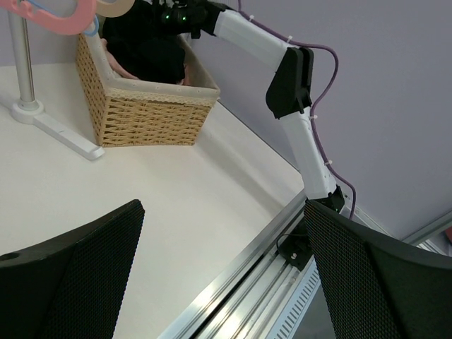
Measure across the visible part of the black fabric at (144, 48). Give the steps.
Actual span ≈ 13.1 cm
Edge pixels: (121, 66), (164, 34)
Span in the image = √((164 − 121)² + (66 − 34)²) = 54 px
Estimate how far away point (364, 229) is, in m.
0.10
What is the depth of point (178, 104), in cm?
61.9
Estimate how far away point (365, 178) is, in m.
0.86
